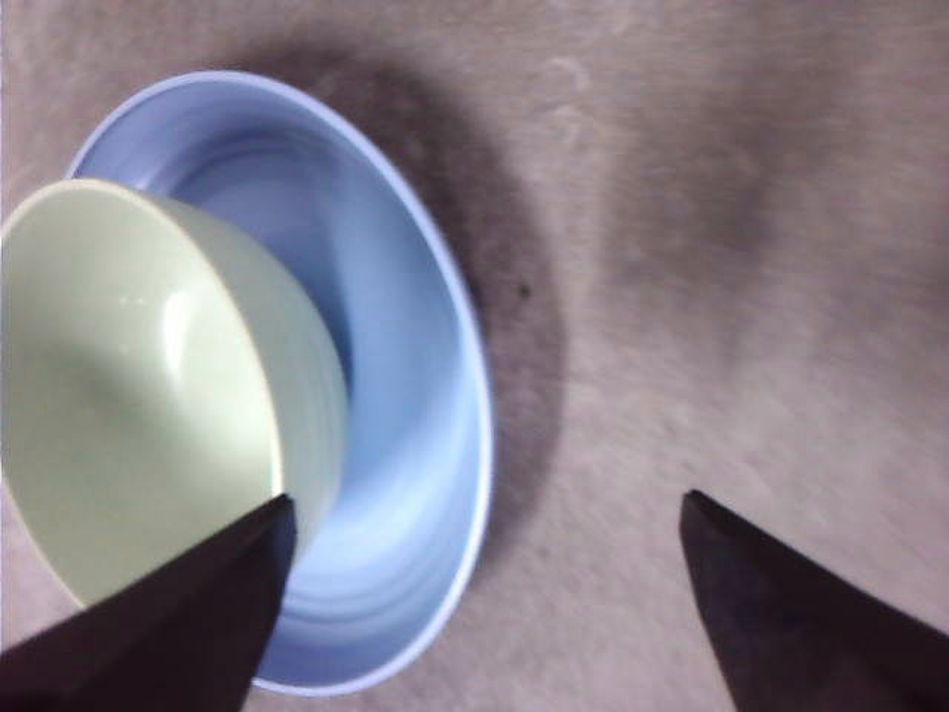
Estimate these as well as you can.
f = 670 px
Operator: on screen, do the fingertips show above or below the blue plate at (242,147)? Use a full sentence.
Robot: In the photo, the fingertips are below the blue plate at (242,147).
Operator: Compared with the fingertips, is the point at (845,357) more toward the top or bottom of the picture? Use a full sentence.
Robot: The point at (845,357) is nearer the top of the picture than the fingertips.
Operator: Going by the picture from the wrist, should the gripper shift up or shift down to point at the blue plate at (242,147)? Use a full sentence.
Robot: The gripper, to aim squarely at the blue plate, must move in the image up.
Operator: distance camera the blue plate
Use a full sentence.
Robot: In camera coordinates, the blue plate has a depth of 9.0 inches.
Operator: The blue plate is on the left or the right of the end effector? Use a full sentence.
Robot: The lateral correction needed for the blue plate is to the left.
